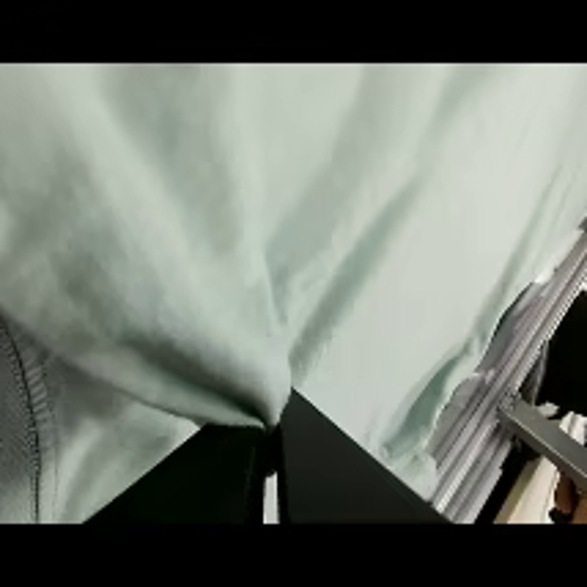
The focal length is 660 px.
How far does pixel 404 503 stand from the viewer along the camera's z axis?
112 millimetres

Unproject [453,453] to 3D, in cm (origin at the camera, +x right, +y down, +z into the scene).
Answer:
(15.0, 15.0, 62.1)

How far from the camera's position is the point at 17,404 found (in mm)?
151

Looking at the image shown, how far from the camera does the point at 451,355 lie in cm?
48.8

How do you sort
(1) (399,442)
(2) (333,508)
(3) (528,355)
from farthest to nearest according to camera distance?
1. (3) (528,355)
2. (1) (399,442)
3. (2) (333,508)

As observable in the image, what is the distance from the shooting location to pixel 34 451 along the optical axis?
0.517 feet

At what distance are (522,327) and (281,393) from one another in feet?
1.986

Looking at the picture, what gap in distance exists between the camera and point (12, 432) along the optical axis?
0.145m

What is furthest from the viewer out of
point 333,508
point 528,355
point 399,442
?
point 528,355

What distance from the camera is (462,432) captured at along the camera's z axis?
0.630m

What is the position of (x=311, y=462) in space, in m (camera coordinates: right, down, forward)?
(0.003, 0.032, 0.126)

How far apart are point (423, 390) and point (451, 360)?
0.129 feet

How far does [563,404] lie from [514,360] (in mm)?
160

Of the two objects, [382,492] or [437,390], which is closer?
[382,492]

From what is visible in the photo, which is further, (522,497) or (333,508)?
(522,497)

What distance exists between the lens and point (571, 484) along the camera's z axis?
0.639 metres

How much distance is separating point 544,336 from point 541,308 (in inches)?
1.21

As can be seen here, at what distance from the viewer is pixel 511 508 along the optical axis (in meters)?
0.846

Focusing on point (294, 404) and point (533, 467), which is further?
point (533, 467)

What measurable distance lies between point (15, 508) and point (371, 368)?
0.828 ft

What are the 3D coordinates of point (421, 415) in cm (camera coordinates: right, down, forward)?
(8.9, 8.6, 46.4)

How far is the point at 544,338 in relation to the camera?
73.2 centimetres

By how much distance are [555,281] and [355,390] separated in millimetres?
487
